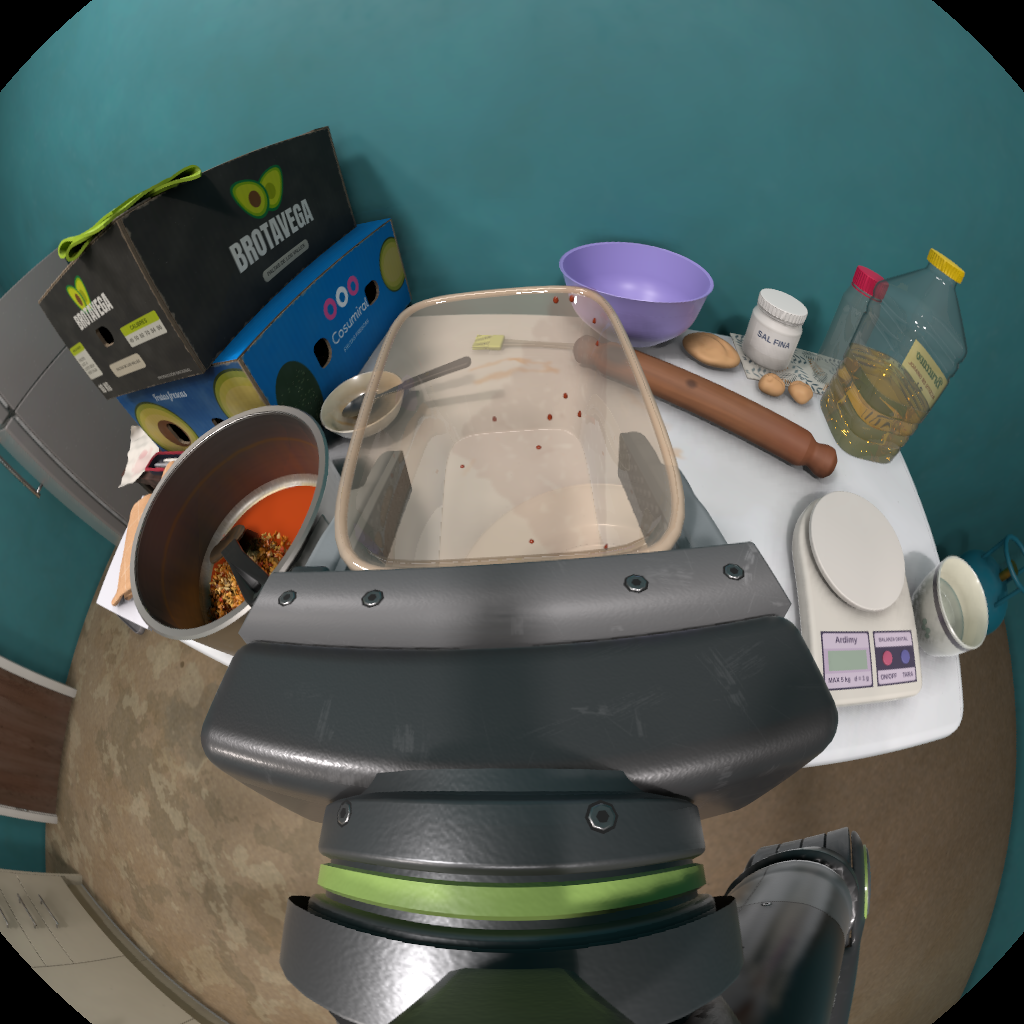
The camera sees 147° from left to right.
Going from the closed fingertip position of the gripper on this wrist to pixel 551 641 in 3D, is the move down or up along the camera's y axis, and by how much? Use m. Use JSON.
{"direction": "down", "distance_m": 0.042}

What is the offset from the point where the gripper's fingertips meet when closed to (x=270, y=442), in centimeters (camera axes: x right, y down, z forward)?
(-27.5, -5.8, 23.0)

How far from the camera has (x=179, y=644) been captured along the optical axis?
3.938ft

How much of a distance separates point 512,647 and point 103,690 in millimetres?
2379

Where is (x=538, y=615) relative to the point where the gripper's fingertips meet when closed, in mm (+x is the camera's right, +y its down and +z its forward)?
(5, 39, -95)

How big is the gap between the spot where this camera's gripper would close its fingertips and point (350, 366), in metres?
0.49

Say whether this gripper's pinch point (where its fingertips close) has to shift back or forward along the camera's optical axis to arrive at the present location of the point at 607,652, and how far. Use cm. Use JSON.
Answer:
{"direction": "back", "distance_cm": 10.4}

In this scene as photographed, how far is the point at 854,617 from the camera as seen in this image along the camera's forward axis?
275 millimetres

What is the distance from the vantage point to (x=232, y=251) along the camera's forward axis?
0.31m

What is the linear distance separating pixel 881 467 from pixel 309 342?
2.620 ft

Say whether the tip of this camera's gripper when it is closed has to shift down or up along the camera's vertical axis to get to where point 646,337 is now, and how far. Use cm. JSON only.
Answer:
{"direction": "up", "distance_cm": 21.5}

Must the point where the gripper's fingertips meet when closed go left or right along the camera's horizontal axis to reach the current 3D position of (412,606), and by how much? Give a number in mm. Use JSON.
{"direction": "left", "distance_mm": 18}

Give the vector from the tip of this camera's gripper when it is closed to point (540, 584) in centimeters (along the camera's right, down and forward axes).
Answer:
(0.5, 3.4, -8.9)

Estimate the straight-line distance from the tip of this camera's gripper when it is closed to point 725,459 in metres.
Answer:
0.36

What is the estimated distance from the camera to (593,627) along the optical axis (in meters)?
0.06

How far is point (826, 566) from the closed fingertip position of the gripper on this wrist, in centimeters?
33.6

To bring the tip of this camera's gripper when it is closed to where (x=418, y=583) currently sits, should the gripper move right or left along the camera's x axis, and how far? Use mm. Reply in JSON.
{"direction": "left", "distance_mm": 18}

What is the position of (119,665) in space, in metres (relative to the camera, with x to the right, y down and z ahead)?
(-1.868, 0.731, 1.136)

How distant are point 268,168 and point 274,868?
5.640 ft

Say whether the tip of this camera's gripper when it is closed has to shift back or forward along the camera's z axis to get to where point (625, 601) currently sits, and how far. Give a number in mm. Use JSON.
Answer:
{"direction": "back", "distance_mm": 95}
